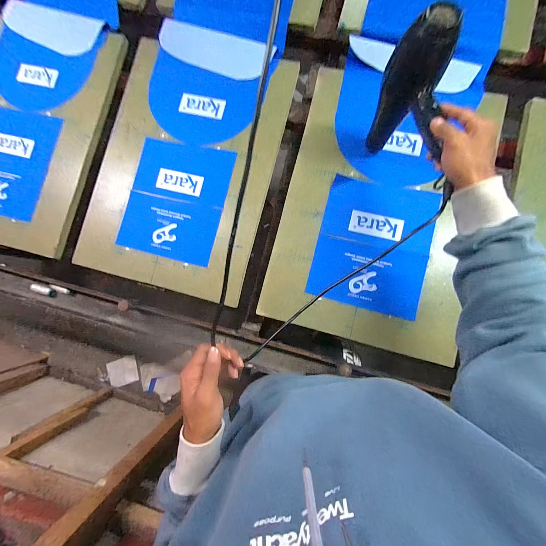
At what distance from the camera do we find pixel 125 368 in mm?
1392

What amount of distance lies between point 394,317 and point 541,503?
15.95 inches

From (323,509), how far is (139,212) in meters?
0.67

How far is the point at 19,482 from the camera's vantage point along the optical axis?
0.76 metres

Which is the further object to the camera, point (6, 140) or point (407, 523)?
point (6, 140)

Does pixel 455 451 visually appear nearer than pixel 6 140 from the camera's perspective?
Yes

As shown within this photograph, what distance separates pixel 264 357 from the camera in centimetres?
54.1

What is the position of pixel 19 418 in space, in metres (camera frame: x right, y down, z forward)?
(-1.117, 0.638, 1.034)

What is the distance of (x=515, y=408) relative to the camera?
0.21 meters

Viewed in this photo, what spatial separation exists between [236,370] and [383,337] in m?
0.35

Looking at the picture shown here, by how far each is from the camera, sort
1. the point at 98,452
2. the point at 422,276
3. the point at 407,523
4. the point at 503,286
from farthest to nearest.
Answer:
the point at 98,452, the point at 422,276, the point at 503,286, the point at 407,523

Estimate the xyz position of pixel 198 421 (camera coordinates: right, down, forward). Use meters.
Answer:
(-0.094, 0.188, 0.298)

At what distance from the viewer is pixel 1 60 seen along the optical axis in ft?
2.16

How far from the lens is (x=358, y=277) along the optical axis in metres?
0.54

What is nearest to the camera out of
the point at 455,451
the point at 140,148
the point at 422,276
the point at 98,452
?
the point at 455,451

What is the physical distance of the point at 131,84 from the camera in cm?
62.8

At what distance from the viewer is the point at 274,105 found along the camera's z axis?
23.23 inches

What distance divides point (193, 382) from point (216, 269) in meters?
0.31

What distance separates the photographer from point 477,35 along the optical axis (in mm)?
553

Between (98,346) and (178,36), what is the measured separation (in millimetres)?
1606

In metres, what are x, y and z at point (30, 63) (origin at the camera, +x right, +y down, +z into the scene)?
(-0.704, -0.608, 0.684)

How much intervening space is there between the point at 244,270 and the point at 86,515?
0.79 meters

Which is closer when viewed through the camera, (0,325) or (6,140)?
(6,140)
